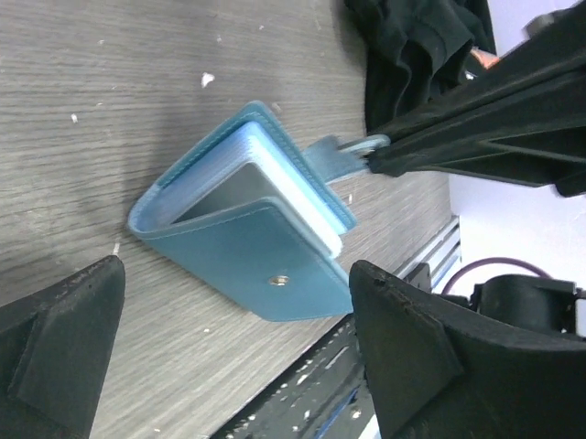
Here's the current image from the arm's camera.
How far is it, along the gripper's heading, from the fingertips to the card holder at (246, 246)? -> 1.4 cm.
sideways move needed to align with the card holder? -> Around 0.4 cm right.
